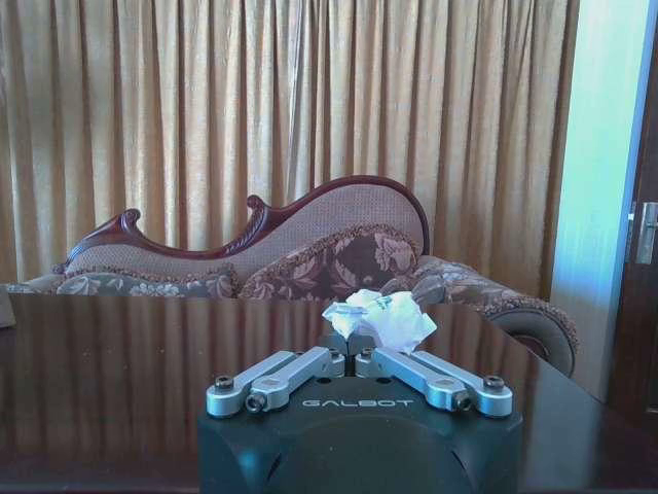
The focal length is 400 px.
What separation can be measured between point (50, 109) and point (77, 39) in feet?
1.34

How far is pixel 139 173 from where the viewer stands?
2275 mm

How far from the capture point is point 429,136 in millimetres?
2345

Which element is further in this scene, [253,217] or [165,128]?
[165,128]

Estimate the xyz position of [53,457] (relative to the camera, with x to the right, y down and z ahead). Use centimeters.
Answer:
(-19.0, 14.6, 27.9)

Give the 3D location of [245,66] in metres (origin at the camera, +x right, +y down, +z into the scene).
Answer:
(-0.444, -1.023, 2.237)

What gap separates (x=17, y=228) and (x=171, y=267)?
1212mm

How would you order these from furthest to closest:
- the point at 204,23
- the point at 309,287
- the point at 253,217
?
the point at 204,23 → the point at 253,217 → the point at 309,287

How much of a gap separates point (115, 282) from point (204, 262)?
35.4 cm

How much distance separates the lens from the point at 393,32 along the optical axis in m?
2.28

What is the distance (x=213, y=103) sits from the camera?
2255 millimetres

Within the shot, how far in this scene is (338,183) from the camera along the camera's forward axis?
6.038ft

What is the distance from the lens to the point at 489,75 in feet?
7.63

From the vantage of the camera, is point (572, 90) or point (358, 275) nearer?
point (358, 275)

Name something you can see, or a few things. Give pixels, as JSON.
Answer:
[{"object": "crumpled white scrap", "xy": [379, 320]}]

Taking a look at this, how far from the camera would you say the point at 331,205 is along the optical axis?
1.80m

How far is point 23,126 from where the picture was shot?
2212 mm

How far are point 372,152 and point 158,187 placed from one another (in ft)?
4.12
